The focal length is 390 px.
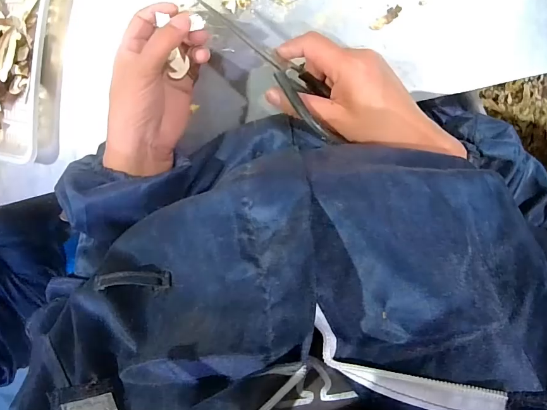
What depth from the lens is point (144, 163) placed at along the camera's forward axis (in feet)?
1.026

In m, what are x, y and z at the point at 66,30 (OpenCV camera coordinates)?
(-0.235, -0.185, 0.356)

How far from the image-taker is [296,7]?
34.2 centimetres

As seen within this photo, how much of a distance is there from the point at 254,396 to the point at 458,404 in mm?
85

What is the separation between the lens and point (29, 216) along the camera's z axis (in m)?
0.659

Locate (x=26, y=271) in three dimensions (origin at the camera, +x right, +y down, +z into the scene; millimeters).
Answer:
(-458, 140, 615)

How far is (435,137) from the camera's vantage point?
0.944ft

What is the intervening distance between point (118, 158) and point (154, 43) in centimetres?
9.9

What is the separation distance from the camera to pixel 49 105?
384 mm

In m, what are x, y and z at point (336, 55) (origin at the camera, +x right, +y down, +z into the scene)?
(0.047, -0.111, 0.272)

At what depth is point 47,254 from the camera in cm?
64.1

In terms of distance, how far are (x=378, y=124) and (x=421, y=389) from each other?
196 millimetres

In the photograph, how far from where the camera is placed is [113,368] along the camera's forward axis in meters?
0.198

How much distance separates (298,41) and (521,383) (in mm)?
280

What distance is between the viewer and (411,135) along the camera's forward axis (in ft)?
0.920

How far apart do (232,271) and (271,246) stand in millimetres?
26

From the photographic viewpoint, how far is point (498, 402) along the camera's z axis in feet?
0.414
